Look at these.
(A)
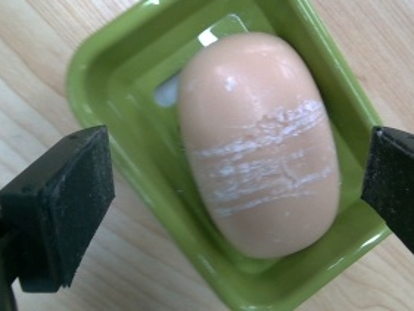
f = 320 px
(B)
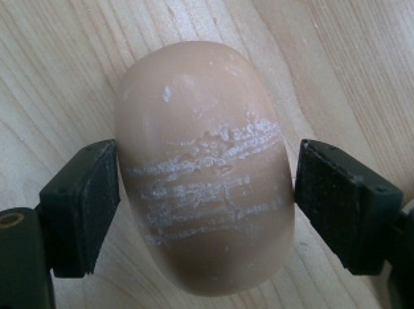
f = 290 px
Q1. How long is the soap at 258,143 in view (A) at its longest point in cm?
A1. 9.0 cm.

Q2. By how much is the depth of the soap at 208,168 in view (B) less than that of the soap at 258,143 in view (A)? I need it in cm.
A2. 3.9 cm.

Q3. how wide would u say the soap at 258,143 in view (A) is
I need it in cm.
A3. 5.7 cm.

